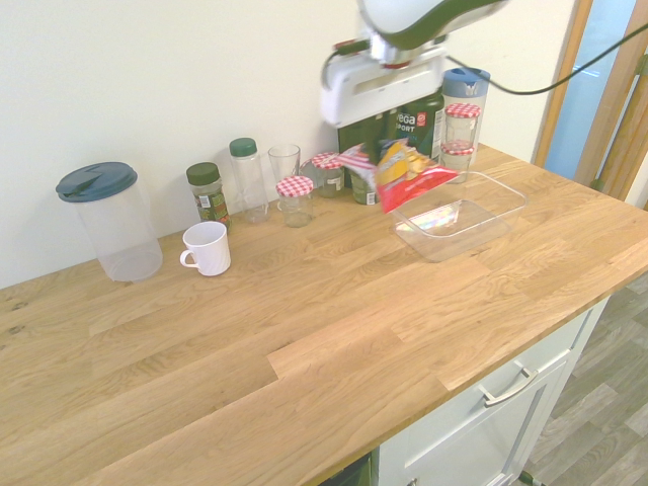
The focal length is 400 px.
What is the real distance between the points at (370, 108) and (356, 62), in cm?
6.7
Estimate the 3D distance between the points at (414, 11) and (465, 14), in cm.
6.1
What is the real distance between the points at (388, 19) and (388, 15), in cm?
0.4
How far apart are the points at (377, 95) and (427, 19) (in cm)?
18.9
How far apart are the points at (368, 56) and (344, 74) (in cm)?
4.5
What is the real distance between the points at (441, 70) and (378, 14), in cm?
24.7
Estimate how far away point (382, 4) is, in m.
0.358
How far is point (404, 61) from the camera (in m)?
0.512
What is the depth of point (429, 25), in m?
0.351
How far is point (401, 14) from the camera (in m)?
0.353
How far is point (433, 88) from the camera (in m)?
0.594
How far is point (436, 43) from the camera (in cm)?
51.8
